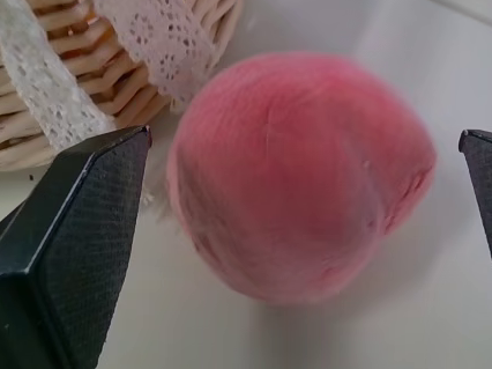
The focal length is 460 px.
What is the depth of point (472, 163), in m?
0.099
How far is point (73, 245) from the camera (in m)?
0.065
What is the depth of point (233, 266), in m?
0.115
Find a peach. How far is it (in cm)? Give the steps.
Location: (296, 187)
Edges: (207, 264), (373, 76)
Span in the image = √((373 - 207)² + (264 - 76)²) = 251 px
Real span ≈ 6.6 cm
Depth = focal length · real span / span in the image = 460 · 6.6 / 251 = 12.1 cm
